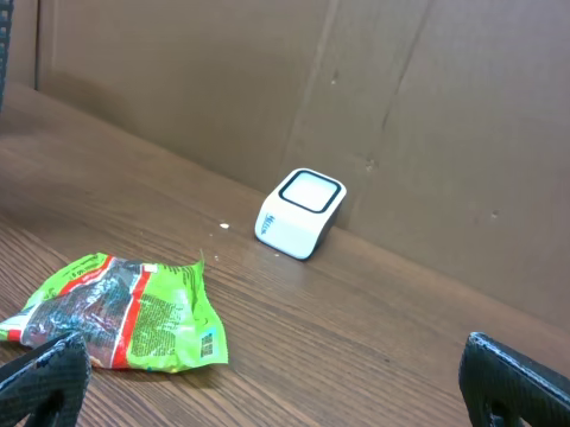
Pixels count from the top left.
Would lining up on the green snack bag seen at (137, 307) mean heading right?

no

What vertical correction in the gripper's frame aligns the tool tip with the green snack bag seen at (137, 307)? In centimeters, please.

13.1 centimeters down

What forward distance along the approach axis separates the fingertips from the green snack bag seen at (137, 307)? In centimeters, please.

18.1 centimeters

